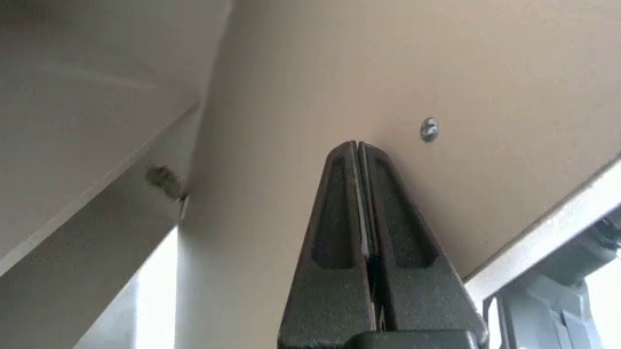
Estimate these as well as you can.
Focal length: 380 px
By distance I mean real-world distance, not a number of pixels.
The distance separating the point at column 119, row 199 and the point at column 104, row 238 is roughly 77mm.
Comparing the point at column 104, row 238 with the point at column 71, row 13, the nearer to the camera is the point at column 71, row 13.
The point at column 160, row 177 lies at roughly 603mm from the camera.
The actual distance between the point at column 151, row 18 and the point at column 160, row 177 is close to 253mm.
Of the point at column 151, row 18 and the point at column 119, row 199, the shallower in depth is the point at column 151, row 18.
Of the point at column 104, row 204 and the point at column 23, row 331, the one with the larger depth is the point at column 104, row 204.
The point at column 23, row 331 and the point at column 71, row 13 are 393mm apart.
